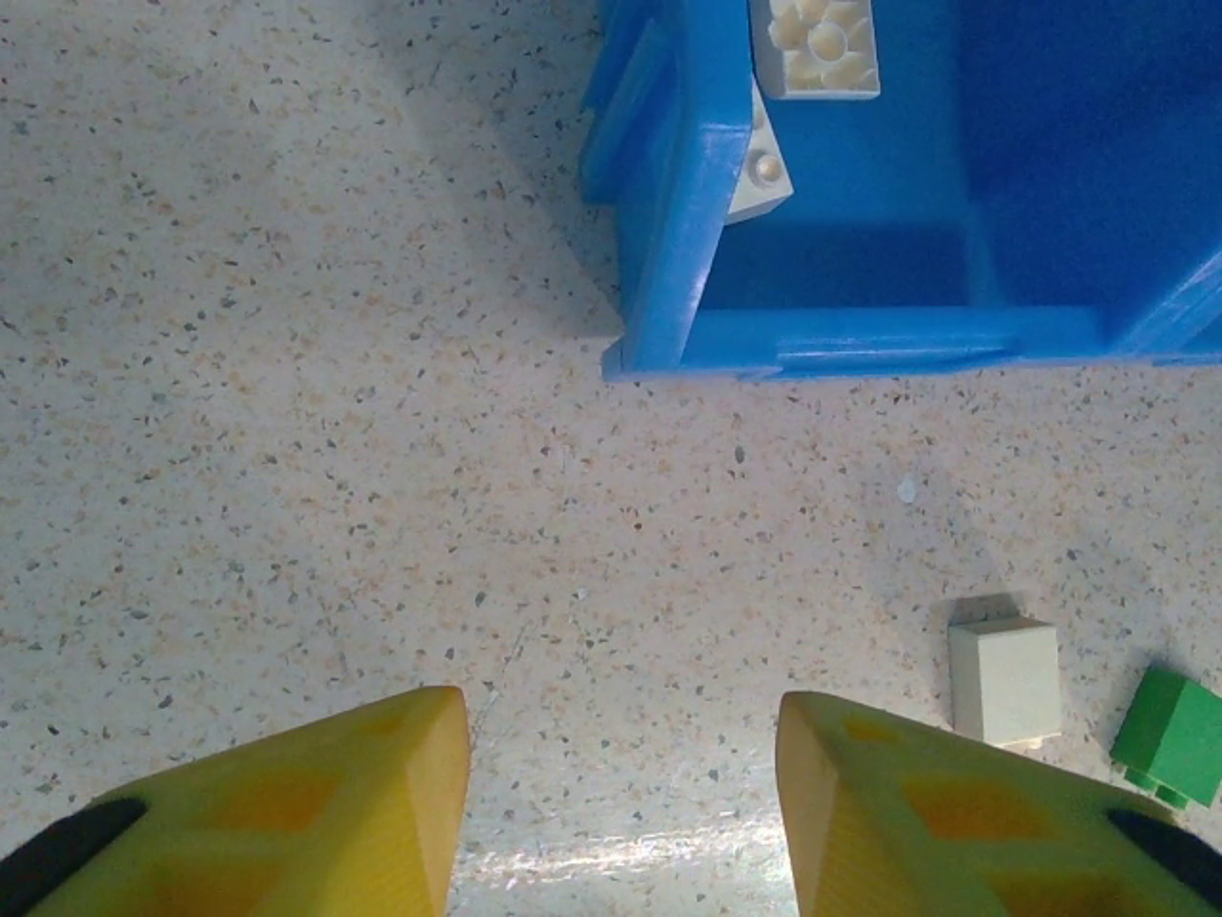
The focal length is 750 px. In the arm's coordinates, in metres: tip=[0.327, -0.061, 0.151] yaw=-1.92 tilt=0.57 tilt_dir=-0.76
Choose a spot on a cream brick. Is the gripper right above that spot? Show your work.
Cream brick: pixel (1005, 681)
Where the gripper would land: (511, 587)
Gap right in the picture: about 0.164 m
Gap up in the picture: about -0.035 m
Picture right, in the arm's axes = (cos(yaw), sin(yaw)) = (cos(-1.92), sin(-1.92)) = (-0.342, -0.940)
Picture up, in the arm's axes = (-sin(yaw), cos(yaw)) = (0.940, -0.342)
Move = gap right * picture right + gap up * picture up = 0.164 * (-0.342, -0.940) + (-0.035) * (0.940, -0.342) = (-0.089, -0.142) m
New position = tip + move = (0.327, -0.061) + (-0.089, -0.142) = (0.238, -0.203) m
Length of the move = sqrt((-0.089)^2 + (-0.142)^2) = 0.168 m
Lined up (within 0.02 m)? 0.168 >= 0.02, so no
